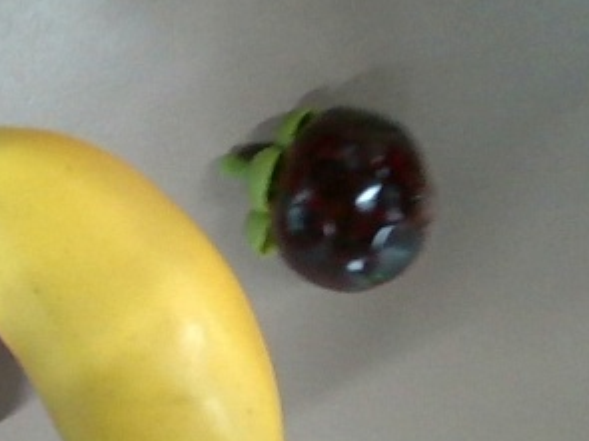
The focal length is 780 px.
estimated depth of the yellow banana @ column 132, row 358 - 4.5 in
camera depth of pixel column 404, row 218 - 9.8 in
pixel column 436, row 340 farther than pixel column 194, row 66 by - 2.1 in
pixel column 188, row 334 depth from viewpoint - 4.6 in
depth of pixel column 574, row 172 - 11.9 in
